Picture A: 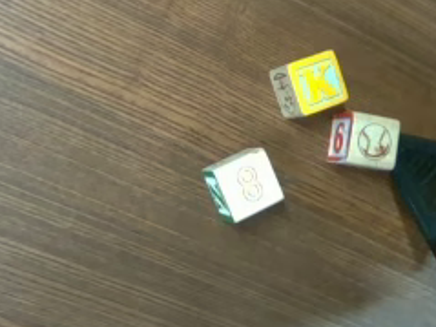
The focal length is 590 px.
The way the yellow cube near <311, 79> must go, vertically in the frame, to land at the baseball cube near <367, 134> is down.
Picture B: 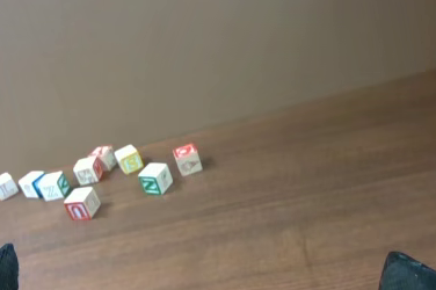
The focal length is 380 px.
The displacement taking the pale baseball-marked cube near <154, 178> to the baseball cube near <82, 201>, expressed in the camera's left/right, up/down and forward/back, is 8.9 cm left, 2.8 cm down and 0.7 cm back.
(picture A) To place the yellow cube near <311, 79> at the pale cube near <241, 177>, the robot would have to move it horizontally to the left in the image.
